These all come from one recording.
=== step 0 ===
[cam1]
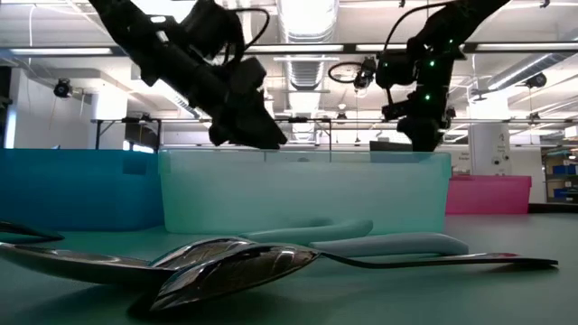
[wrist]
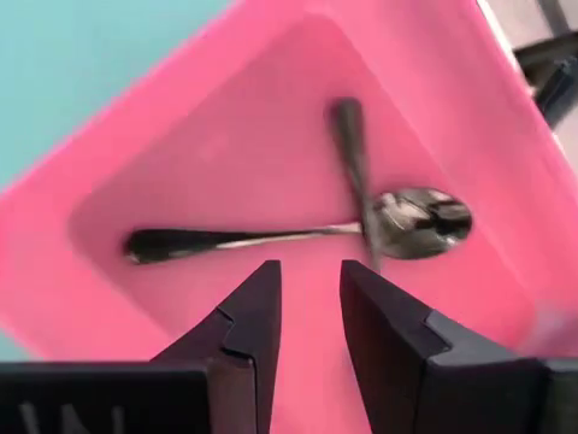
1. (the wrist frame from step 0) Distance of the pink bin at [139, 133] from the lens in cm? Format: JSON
{"estimate_cm": 18}
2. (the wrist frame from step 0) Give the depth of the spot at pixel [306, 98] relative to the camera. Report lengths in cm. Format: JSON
{"estimate_cm": 20}
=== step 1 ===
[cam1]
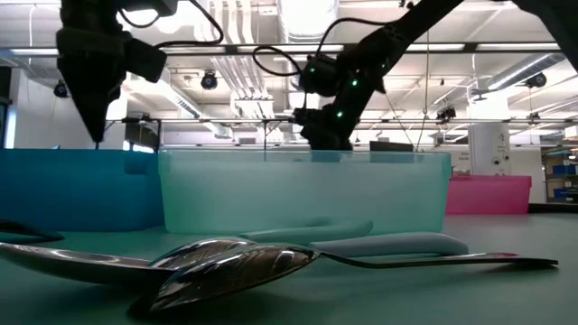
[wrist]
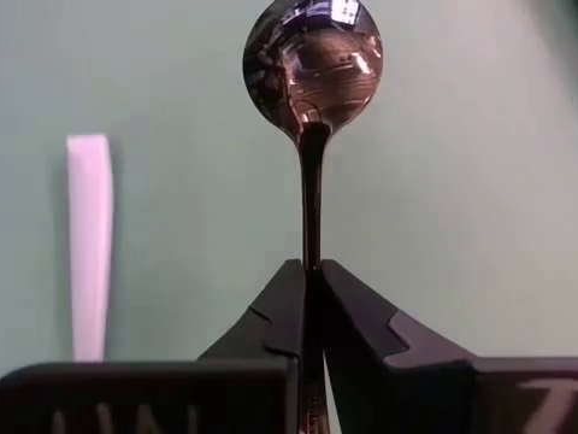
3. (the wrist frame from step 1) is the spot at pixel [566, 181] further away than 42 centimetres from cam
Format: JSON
{"estimate": false}
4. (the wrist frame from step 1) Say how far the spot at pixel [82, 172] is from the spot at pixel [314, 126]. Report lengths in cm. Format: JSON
{"estimate_cm": 10}
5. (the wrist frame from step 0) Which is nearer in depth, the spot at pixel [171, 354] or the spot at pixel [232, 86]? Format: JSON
{"estimate": "spot at pixel [171, 354]"}
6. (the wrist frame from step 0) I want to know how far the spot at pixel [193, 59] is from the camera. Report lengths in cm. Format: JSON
{"estimate_cm": 18}
